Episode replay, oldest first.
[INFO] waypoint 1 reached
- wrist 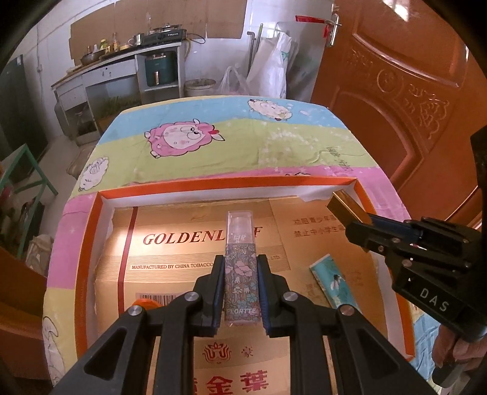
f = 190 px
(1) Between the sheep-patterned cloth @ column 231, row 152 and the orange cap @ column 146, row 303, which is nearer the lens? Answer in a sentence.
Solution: Measured from the camera, the closer of the orange cap @ column 146, row 303 and the sheep-patterned cloth @ column 231, row 152 is the orange cap.
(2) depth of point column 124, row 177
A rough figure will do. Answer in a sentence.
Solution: In this image, the depth of point column 124, row 177 is roughly 211 millimetres.
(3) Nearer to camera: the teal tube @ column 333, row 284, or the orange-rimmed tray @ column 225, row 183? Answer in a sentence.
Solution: Of the two, the teal tube @ column 333, row 284 and the orange-rimmed tray @ column 225, row 183, the one nearest the camera is the teal tube.
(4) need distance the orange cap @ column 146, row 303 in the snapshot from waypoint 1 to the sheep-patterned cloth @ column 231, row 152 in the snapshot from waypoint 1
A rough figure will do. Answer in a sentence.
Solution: In the real scene, the orange cap @ column 146, row 303 in the snapshot from waypoint 1 and the sheep-patterned cloth @ column 231, row 152 in the snapshot from waypoint 1 are separated by 213 millimetres, point to point.
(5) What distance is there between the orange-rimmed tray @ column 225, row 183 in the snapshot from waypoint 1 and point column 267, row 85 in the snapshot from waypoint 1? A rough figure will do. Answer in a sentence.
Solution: The vector from the orange-rimmed tray @ column 225, row 183 in the snapshot from waypoint 1 to point column 267, row 85 in the snapshot from waypoint 1 has a length of 1200 millimetres.
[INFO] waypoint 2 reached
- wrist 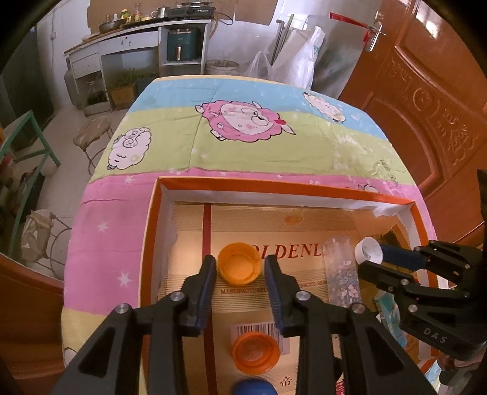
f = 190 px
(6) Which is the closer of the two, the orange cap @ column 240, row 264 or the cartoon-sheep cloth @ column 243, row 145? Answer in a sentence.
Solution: For the orange cap @ column 240, row 264 versus the cartoon-sheep cloth @ column 243, row 145, closer to the camera is the orange cap.
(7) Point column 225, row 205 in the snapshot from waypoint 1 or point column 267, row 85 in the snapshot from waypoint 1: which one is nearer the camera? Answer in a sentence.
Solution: Of point column 225, row 205 in the snapshot from waypoint 1 and point column 267, row 85 in the snapshot from waypoint 1, the camera is closer to point column 225, row 205 in the snapshot from waypoint 1.
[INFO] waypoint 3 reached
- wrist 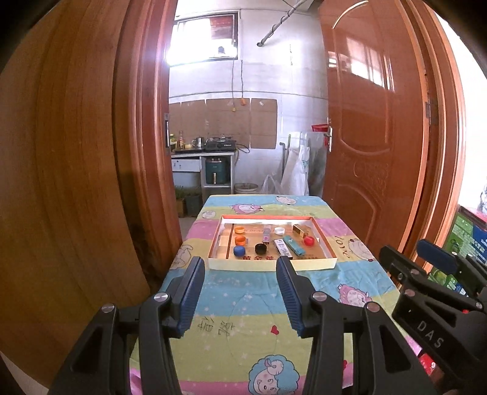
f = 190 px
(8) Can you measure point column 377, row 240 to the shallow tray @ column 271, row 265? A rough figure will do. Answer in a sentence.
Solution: The distance of point column 377, row 240 from the shallow tray @ column 271, row 265 is about 639 millimetres.
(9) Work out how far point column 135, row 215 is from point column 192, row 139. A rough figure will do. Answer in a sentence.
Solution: As the crow flies, point column 135, row 215 to point column 192, row 139 is 2152 millimetres.
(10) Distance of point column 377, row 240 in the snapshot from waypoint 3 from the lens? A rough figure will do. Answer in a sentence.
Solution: Seen from the camera, point column 377, row 240 in the snapshot from waypoint 3 lies at a depth of 691 millimetres.
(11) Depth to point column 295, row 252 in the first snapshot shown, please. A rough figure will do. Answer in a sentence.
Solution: The camera is separated from point column 295, row 252 in the first snapshot shown by 167 millimetres.
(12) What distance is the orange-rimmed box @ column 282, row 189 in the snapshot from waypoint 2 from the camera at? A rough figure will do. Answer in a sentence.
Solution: The orange-rimmed box @ column 282, row 189 in the snapshot from waypoint 2 sits 144 millimetres from the camera.
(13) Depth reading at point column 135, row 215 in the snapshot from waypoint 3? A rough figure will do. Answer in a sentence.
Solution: The camera is separated from point column 135, row 215 in the snapshot from waypoint 3 by 339 millimetres.
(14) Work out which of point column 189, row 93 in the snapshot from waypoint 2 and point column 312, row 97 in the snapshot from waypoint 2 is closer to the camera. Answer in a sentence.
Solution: For point column 189, row 93 in the snapshot from waypoint 2 versus point column 312, row 97 in the snapshot from waypoint 2, closer to the camera is point column 189, row 93 in the snapshot from waypoint 2.
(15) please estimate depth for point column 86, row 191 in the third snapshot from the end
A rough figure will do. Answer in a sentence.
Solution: Point column 86, row 191 in the third snapshot from the end lies at roughly 190 millimetres from the camera.
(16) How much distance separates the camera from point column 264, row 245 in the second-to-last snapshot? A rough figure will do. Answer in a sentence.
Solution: The distance between the lens and point column 264, row 245 in the second-to-last snapshot is 142 millimetres.
